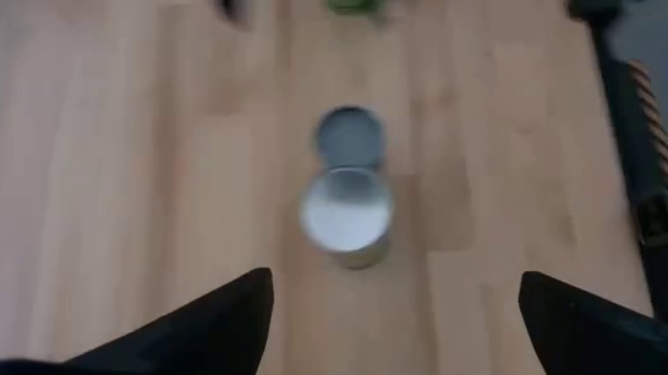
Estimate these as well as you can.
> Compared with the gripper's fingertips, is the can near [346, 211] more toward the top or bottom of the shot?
top
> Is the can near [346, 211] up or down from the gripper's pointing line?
down
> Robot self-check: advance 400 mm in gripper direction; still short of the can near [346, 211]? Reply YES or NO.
NO
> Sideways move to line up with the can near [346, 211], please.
left by 28 mm
